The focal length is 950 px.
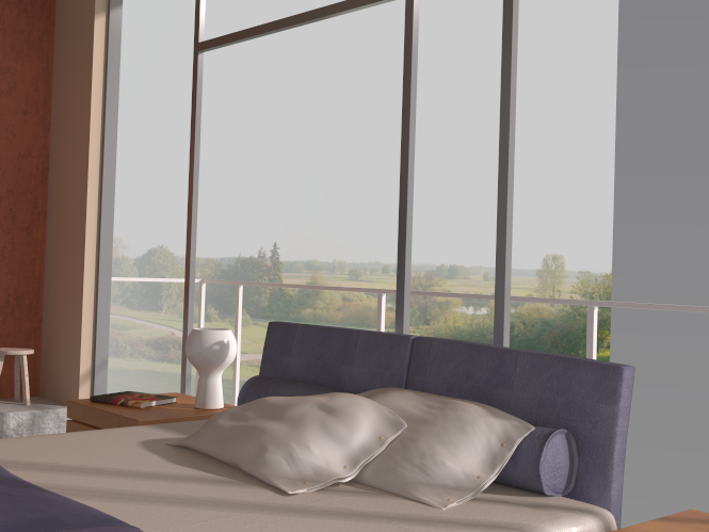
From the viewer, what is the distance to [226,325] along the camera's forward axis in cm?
2276

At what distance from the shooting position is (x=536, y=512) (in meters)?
2.47

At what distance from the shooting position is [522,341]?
23.1m

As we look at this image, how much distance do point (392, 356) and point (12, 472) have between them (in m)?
1.33

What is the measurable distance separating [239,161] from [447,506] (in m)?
20.8

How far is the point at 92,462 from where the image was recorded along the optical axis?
114 inches

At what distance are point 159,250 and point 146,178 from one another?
1.75 m

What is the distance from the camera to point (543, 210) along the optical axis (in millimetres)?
23131

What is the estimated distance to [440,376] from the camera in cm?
319

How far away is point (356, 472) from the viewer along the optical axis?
272 cm

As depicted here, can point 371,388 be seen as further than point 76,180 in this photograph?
No

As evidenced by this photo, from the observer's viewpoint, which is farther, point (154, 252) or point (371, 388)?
point (154, 252)

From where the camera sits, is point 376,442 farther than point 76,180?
No

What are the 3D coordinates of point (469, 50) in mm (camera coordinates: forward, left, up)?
(23065, -2821, 5275)

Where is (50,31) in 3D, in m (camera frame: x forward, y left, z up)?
(6.30, 2.05, 1.58)

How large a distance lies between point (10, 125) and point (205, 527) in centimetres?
460

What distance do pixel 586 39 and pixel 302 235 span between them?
8.48 meters

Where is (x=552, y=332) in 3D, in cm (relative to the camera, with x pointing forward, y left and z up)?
(2314, -483, -160)

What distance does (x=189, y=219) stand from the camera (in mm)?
5253

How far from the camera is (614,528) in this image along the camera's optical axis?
255 centimetres

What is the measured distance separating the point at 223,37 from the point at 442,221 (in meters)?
18.2

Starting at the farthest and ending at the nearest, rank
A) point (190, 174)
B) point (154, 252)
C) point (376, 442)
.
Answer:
point (154, 252) → point (190, 174) → point (376, 442)

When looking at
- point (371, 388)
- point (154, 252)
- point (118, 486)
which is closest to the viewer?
point (118, 486)
